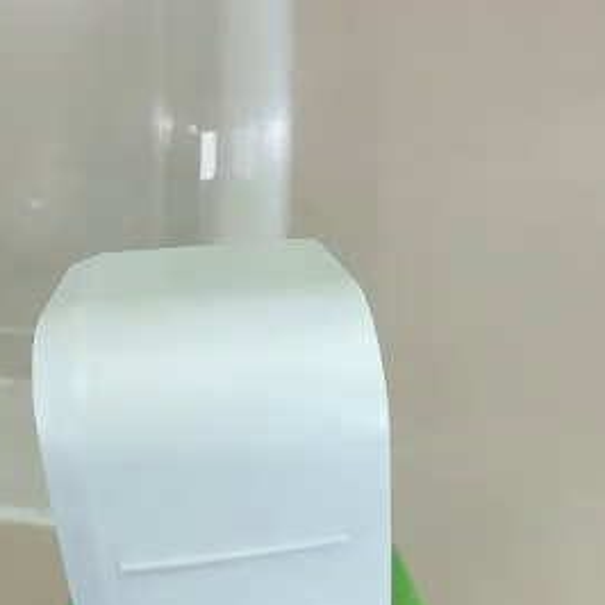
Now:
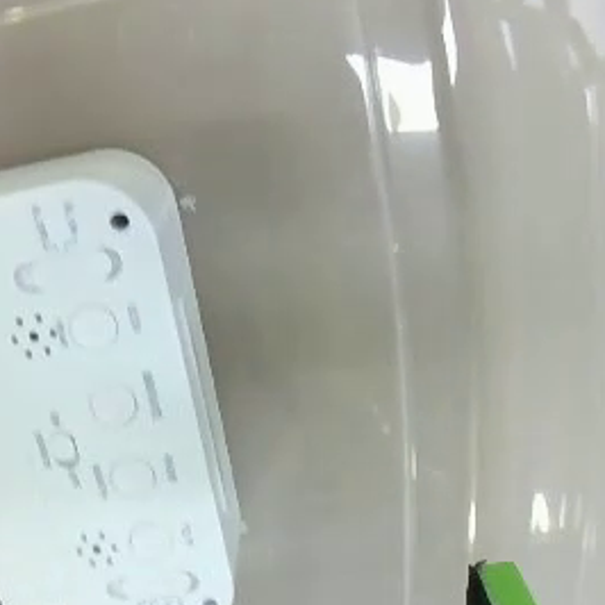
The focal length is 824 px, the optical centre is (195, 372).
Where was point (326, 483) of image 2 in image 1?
[103, 183]
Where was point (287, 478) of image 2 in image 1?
[76, 174]
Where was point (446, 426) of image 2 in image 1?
[193, 150]
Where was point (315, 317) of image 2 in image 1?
[108, 56]
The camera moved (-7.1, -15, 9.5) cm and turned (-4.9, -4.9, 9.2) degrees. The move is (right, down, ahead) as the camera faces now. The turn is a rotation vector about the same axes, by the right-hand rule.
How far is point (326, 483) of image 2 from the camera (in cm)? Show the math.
Same point in image 1: (103, 183)
Lens distortion: small
Corrected for the turn = (103, 183) rotated by (4.9, 4.9, -9.2) degrees = (137, 121)
Shift in y = 121 - 483 = -362 px
Pixels from centre = 121 - 372 = -251 px
Depth = (focal length × move down - pixels from centre × move ahead) / shift = (824 × (-15) - (-251) × 9.5) / (-362) = (-12360 - (-2384.5)) / (-362) = -9975.5 / (-362) = 27.6 cm
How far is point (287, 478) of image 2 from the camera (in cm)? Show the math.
Same point in image 1: (76, 174)
Lens distortion: small
Corrected for the turn = (76, 174) rotated by (4.9, 4.9, -9.2) degrees = (109, 117)
Shift in y = 117 - 478 = -361 px
Pixels from centre = 117 - 372 = -255 px
Depth = (focal length × move down - pixels from centre × move ahead) / shift = (824 × (-15) - (-255) × 9.5) / (-361) = (-12360 - (-2422.5)) / (-361) = -9937.5 / (-361) = 27.5 cm
